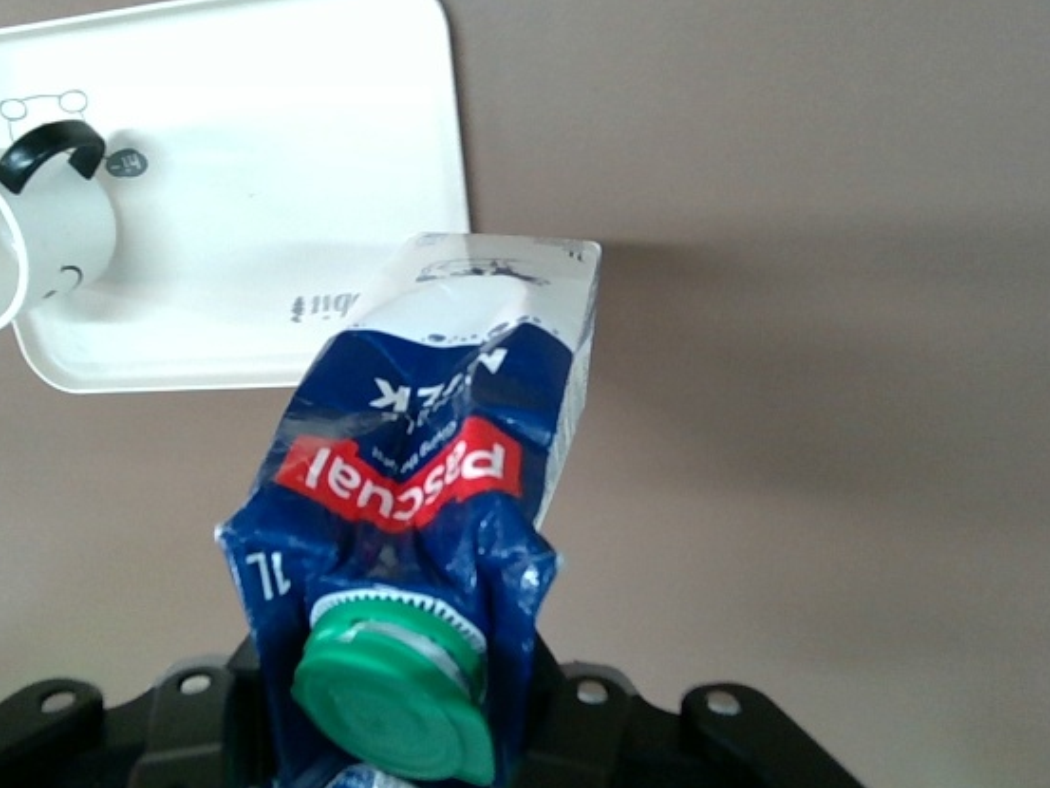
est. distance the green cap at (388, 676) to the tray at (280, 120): 35.8 centimeters
